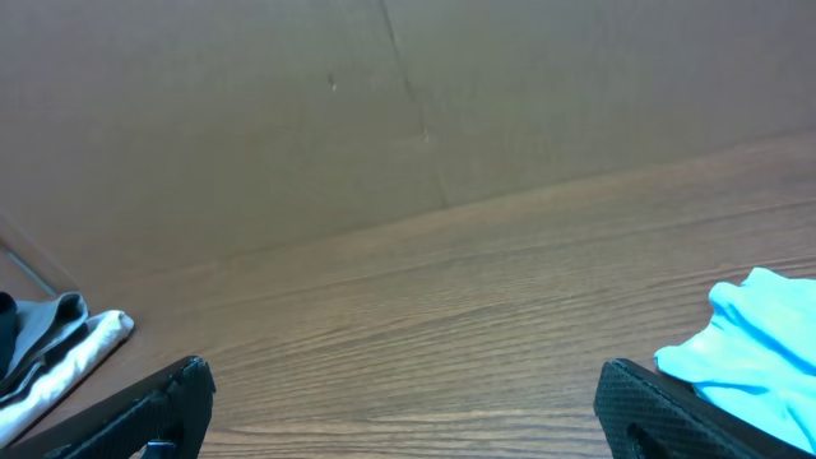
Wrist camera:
How far must the end effector move forward until its tips are level with the cloth at pixel (746, 361)? Use a full sentence.

Ignoring sideways offset, the cloth at pixel (746, 361) is ahead of the fingertips along the tool axis by 125 millimeters.

does the gripper need to shift right to line up with the cloth at pixel (746, 361)

yes

